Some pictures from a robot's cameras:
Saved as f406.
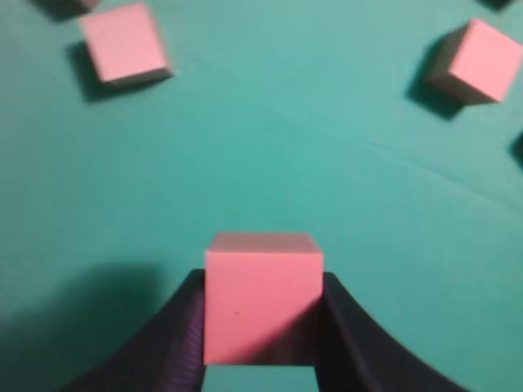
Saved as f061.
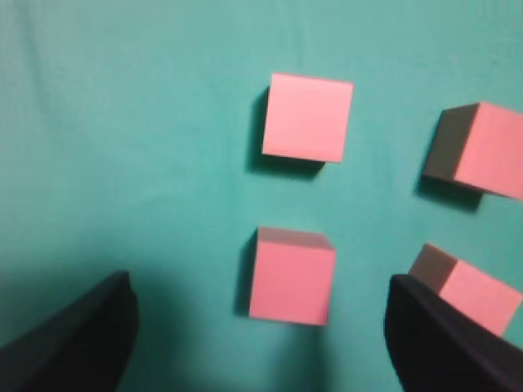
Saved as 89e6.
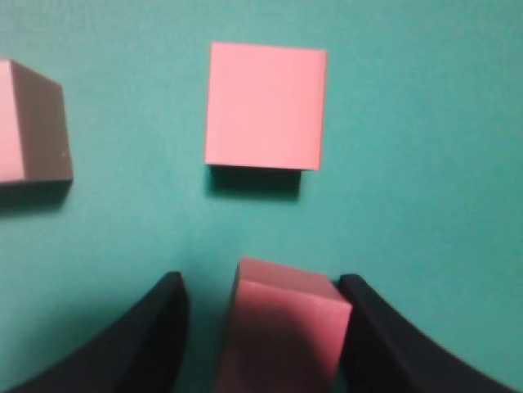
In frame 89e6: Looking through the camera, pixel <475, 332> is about 13.5 cm away.
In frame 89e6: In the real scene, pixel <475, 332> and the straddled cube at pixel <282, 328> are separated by 7.6 cm, point to point.
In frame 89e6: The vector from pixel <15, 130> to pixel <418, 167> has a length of 11.6 cm.
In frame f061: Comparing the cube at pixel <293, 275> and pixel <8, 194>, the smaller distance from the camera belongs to the cube at pixel <293, 275>.
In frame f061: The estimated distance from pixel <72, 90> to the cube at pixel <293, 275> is 12.3 cm.
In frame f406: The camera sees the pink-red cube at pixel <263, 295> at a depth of 10.1 cm.
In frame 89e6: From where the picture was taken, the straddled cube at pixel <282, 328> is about 10.0 cm away.
